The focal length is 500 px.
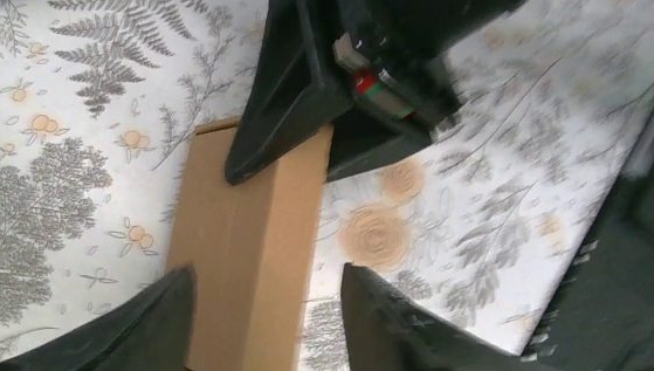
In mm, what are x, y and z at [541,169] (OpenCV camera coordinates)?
(136, -10, 338)

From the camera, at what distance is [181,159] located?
0.309 metres

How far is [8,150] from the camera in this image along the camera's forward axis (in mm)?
295

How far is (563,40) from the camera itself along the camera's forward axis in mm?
363

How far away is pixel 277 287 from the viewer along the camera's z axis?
0.699ft

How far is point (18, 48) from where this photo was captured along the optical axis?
1.025 ft

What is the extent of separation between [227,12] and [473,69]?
16.8cm

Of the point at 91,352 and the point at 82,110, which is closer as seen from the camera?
the point at 91,352

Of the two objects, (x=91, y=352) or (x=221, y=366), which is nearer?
(x=91, y=352)

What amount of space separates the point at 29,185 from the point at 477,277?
0.281 meters

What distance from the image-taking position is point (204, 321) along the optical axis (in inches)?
8.83

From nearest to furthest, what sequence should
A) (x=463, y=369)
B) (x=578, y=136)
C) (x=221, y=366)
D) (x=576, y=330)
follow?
(x=463, y=369)
(x=221, y=366)
(x=576, y=330)
(x=578, y=136)

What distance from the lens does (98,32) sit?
32.2cm

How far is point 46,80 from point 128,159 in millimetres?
77

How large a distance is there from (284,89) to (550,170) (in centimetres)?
20.3

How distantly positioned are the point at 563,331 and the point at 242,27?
277 millimetres

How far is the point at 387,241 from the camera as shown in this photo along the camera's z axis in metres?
0.313

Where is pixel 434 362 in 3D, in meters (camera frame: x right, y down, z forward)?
(0.016, 0.027, 0.077)

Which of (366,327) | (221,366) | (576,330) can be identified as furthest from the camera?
(576,330)

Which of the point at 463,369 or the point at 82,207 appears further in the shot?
the point at 82,207

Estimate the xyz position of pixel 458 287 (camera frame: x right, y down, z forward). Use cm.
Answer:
(7.9, 6.2, 31.2)

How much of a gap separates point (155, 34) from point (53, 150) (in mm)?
100

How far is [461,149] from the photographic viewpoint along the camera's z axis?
33.4cm
